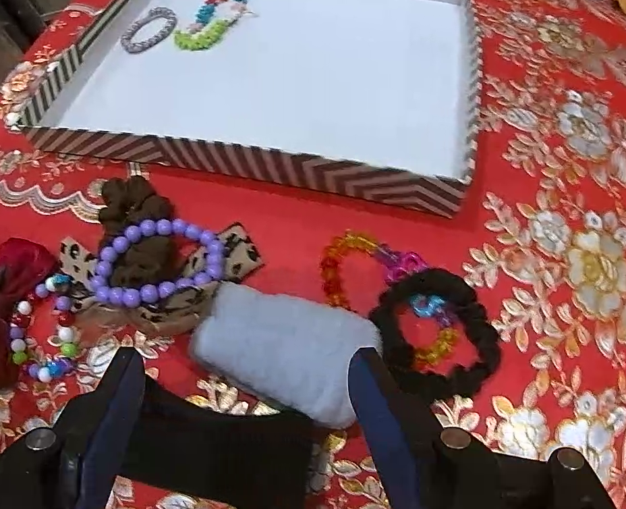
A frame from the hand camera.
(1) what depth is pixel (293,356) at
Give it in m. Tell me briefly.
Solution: Pixel (293,356) sits 0.170 m from the camera.
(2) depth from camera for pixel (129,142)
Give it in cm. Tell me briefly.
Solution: The camera sees pixel (129,142) at a depth of 24.1 cm.
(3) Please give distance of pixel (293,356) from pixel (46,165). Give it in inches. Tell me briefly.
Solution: Taking depth into account, pixel (293,356) and pixel (46,165) are 10.5 in apart.
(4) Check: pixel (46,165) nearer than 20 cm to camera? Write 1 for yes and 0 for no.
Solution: 0
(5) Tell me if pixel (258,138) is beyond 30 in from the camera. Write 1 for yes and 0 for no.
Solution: 0
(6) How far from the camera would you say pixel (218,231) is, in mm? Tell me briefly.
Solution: Looking through the camera, pixel (218,231) is about 239 mm away.
